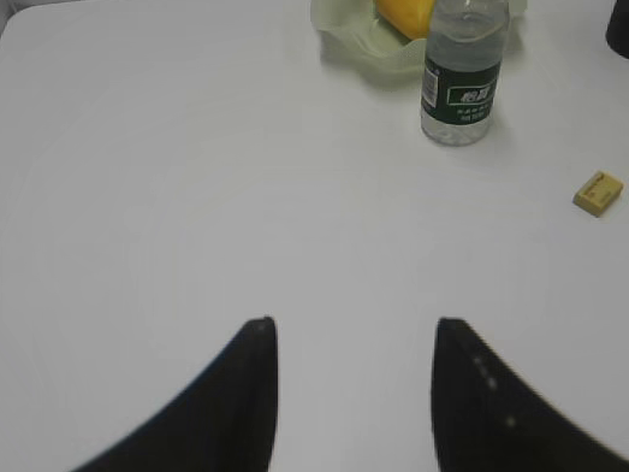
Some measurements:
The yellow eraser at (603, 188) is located 381 mm from the end effector's fingertips.
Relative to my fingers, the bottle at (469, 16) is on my right.
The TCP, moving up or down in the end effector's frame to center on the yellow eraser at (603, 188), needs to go 73 mm down.
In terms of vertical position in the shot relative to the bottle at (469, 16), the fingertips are further down.
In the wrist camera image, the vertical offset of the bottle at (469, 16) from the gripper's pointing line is 49 mm up.
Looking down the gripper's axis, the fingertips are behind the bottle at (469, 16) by 335 mm.
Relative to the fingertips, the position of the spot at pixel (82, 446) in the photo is lower.
